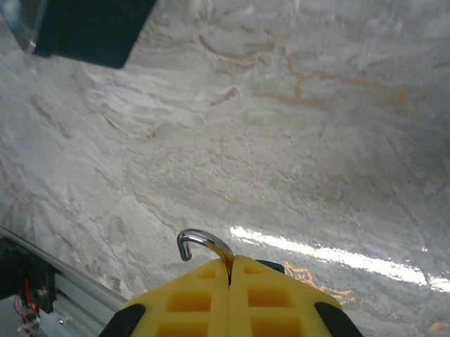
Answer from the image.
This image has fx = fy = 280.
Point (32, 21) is 0.075 metres above the work surface.
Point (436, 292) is 0.000 metres above the work surface.
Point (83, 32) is 0.045 metres above the work surface.
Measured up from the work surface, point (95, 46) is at 0.032 metres.
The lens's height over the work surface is 0.156 metres.
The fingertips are 0.083 metres off the work surface.
